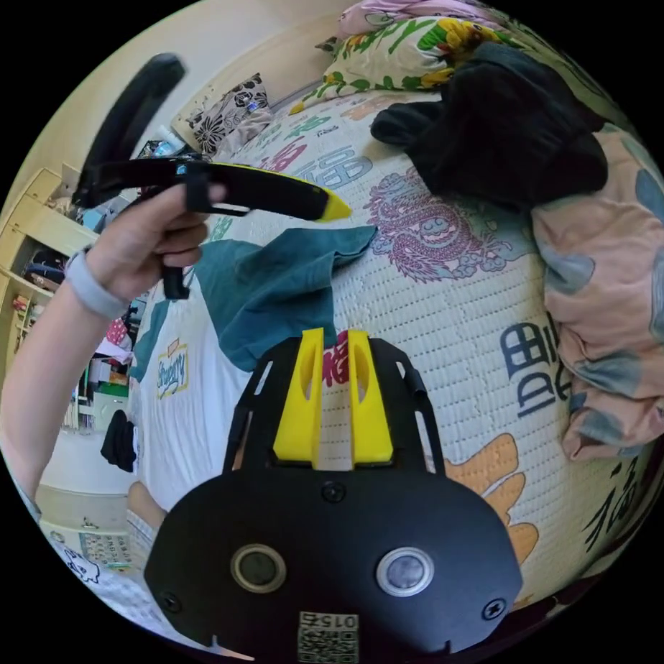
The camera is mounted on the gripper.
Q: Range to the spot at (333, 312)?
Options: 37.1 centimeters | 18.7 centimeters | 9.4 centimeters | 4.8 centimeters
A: 18.7 centimeters
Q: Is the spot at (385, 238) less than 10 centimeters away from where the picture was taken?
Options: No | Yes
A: No
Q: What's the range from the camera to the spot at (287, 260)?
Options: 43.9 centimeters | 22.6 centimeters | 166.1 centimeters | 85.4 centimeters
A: 22.6 centimeters
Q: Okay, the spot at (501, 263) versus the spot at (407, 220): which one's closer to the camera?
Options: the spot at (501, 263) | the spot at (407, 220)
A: the spot at (501, 263)
